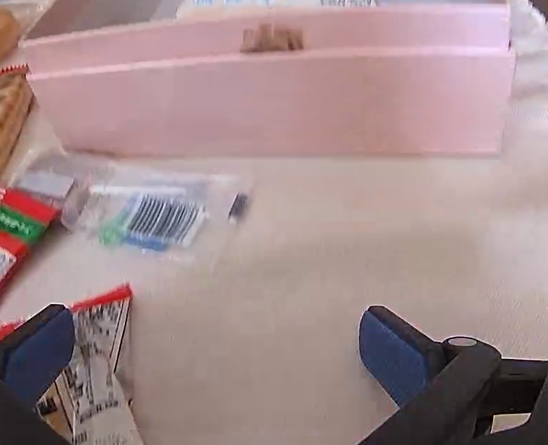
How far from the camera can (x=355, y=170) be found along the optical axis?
208 mm

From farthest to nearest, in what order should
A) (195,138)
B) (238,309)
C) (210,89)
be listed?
(195,138) > (210,89) > (238,309)

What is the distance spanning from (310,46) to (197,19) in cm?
4.2

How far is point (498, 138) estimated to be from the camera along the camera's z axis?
0.643ft

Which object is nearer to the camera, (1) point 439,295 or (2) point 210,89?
(1) point 439,295

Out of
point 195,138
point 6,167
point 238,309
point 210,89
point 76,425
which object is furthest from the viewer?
point 6,167

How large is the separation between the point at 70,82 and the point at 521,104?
20.0 centimetres

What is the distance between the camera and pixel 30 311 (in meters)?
0.185

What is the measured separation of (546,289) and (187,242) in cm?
13.1

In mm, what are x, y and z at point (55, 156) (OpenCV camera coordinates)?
(-103, -31, 234)

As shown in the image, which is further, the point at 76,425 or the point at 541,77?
the point at 541,77

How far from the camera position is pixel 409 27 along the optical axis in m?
0.168

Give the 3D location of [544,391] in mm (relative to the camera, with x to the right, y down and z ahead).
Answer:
(45, 28, 75)

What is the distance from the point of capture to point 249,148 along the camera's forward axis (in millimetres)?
218

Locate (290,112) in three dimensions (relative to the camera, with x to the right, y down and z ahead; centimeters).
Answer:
(0.7, -4.2, 20.1)

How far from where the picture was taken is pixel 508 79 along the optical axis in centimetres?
17.6

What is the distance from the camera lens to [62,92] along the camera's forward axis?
20.8 cm

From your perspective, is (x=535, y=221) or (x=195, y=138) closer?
(x=535, y=221)

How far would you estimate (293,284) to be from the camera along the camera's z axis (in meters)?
0.179

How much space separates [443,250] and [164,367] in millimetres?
103

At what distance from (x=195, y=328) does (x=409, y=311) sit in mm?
71

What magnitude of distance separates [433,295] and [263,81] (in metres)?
0.098

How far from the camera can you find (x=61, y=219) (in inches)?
8.19
